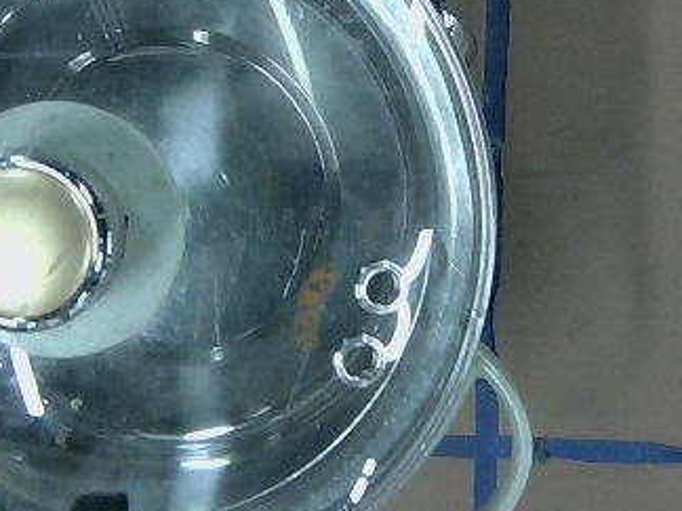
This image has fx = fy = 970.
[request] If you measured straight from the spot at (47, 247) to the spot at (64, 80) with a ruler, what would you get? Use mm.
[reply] 154 mm
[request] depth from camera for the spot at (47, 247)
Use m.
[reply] 0.237 m
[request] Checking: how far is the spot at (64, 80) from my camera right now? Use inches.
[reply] 14.6 in
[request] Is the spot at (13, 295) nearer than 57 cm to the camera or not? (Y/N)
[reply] Y
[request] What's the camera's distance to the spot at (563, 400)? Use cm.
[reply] 43.5 cm
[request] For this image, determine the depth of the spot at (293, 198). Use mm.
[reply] 378 mm
